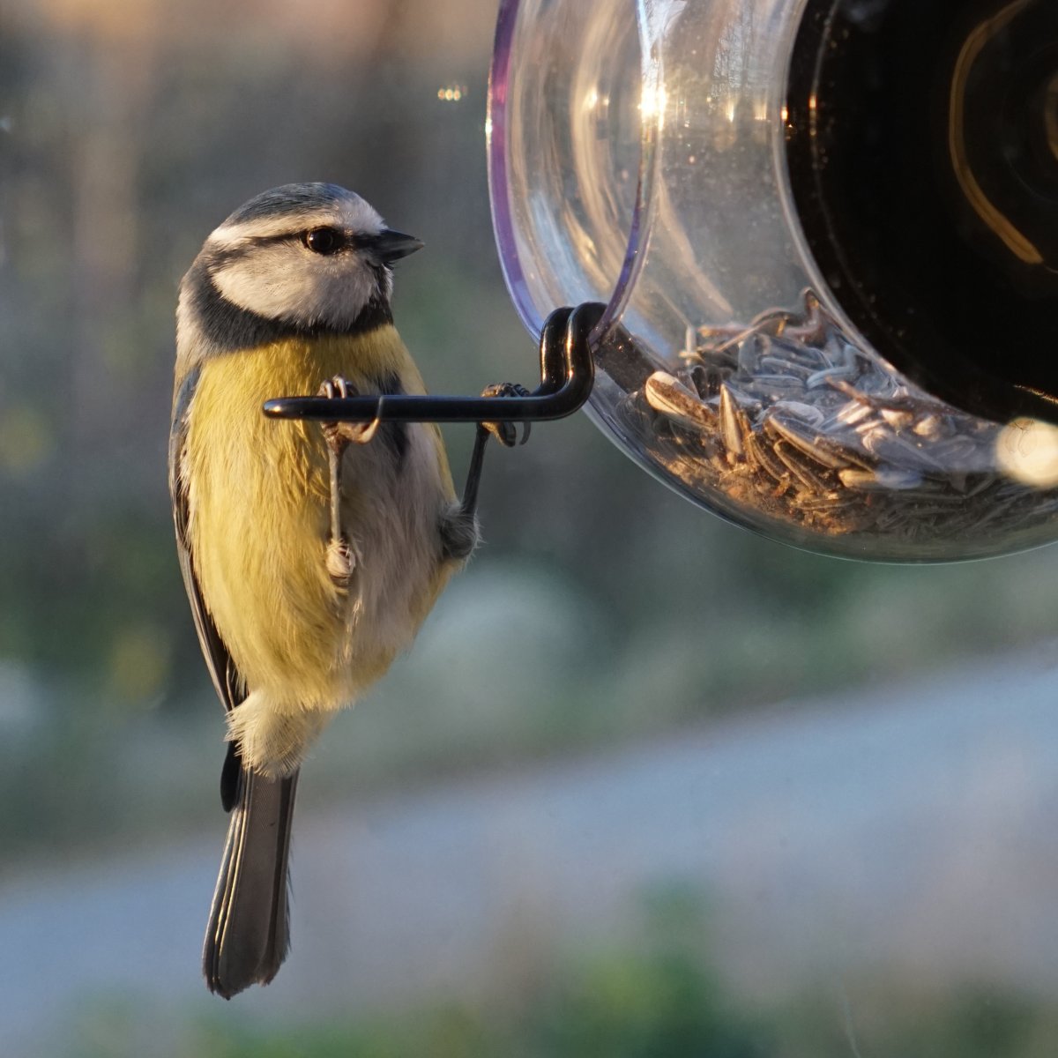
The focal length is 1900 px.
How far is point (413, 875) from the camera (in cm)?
40.0
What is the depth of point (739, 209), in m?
0.221
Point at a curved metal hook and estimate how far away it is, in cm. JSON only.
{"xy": [533, 406], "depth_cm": 23.1}
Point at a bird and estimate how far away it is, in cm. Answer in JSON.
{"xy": [301, 513], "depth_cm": 27.4}
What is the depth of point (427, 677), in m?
0.404
